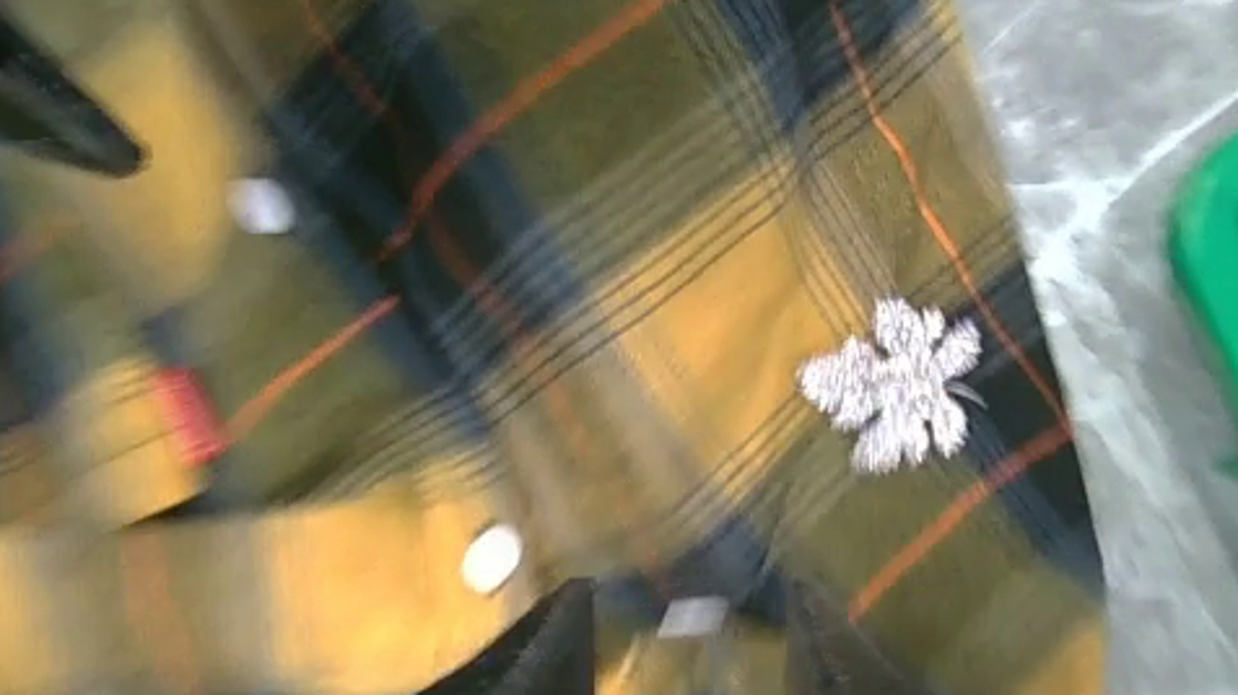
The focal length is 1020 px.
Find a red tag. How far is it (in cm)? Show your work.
Pixel: (193, 416)
Endpoints: (177, 369), (209, 463)
Apparent span = √((209 - 177)² + (463 - 369)²) = 99 px
Physical span ≈ 2.5 cm
Depth = focal length · physical span / apparent span = 1020 · 2.5 / 99 = 25.8 cm
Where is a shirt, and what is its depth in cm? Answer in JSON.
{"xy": [543, 151], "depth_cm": 20.4}
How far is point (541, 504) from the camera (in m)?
0.239
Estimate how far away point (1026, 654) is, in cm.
21.8
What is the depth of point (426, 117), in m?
0.208
